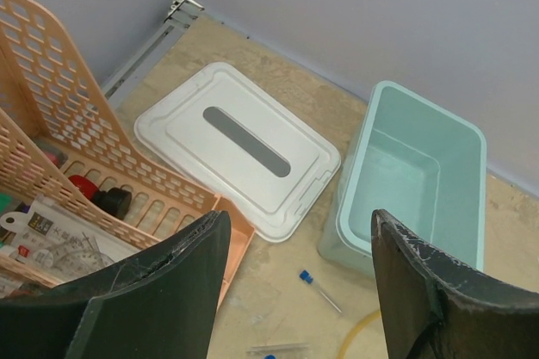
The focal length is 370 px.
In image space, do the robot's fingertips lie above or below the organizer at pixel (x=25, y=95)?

In the photo, the robot's fingertips are below the organizer at pixel (x=25, y=95).

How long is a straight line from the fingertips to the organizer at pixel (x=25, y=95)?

I estimate 43.5 cm.

